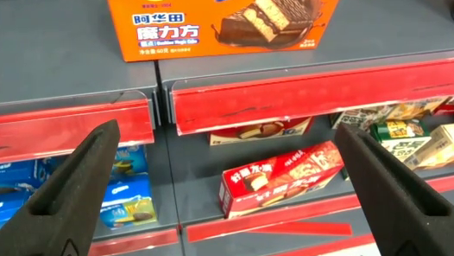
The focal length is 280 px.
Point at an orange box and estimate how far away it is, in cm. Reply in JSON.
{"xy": [223, 18], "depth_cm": 23.4}
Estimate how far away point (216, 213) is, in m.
0.604
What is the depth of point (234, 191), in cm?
52.1
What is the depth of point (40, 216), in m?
0.074
